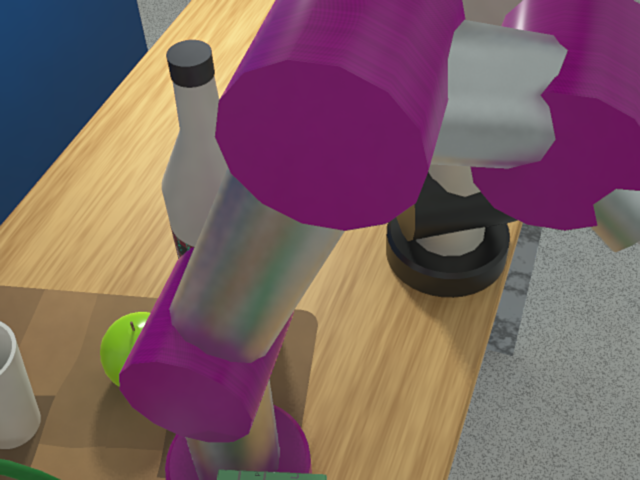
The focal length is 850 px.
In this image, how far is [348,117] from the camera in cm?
30.9

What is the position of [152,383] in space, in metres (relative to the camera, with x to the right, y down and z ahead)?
(-0.099, 0.085, 0.500)

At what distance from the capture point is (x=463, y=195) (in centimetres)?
71.6

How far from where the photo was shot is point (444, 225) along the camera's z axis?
0.731 meters

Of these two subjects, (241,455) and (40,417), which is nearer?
(241,455)

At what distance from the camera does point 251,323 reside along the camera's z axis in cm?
45.3

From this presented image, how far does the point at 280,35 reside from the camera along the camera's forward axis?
315mm

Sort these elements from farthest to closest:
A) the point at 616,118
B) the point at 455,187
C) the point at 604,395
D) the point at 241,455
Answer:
1. the point at 604,395
2. the point at 455,187
3. the point at 241,455
4. the point at 616,118

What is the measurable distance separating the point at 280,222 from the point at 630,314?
1.575 meters

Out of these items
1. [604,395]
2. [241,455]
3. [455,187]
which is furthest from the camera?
[604,395]

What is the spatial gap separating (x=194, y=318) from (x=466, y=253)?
1.231 ft

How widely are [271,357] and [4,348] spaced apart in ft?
0.897

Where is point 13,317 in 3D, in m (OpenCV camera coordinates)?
(-0.287, 0.073, 0.794)

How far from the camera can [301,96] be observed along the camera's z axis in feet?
1.011

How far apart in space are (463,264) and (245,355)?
337mm

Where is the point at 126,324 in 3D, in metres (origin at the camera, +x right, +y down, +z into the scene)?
(-0.161, 0.070, 0.707)

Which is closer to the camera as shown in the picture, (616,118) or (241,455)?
(616,118)

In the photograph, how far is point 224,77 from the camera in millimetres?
1033

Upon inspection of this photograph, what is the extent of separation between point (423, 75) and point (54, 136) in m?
1.090

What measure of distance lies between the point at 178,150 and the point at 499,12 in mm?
239

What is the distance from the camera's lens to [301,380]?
0.736m

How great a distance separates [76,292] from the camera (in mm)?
812
